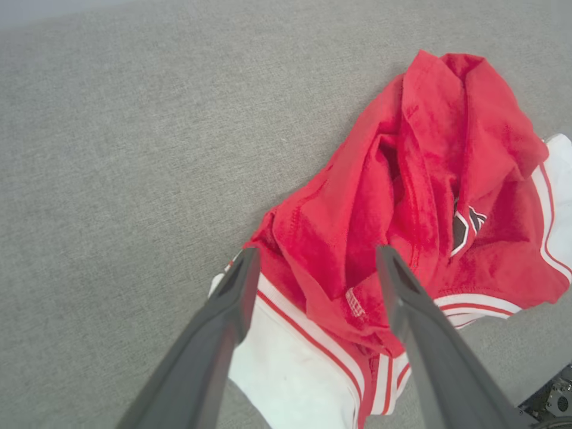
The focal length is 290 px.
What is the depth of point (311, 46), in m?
0.287
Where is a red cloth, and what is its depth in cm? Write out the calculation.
Location: (435, 159)
Opposite edges: (346, 139), (512, 302)
Apparent size = √((512 - 346)² + (302 - 139)²) = 233 px
Physical size ≈ 19.2 cm
Depth = focal length · physical size / apparent size = 290 · 19.2 / 233 = 23.9 cm
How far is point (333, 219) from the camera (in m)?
0.190
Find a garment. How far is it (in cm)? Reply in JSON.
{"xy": [444, 183], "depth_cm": 21.7}
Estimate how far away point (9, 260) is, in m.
0.190
